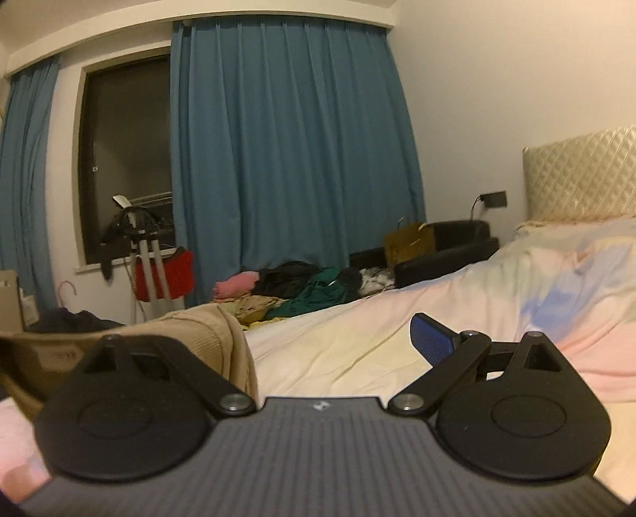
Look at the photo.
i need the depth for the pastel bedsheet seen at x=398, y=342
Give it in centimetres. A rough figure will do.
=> 52 centimetres
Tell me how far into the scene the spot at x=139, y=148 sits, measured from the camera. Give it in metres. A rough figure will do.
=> 1.54 metres
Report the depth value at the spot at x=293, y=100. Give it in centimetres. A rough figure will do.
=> 169 centimetres
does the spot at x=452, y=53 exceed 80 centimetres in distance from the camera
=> yep
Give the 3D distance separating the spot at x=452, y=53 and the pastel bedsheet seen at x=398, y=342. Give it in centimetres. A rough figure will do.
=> 175 centimetres
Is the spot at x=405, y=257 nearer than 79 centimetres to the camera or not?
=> nope
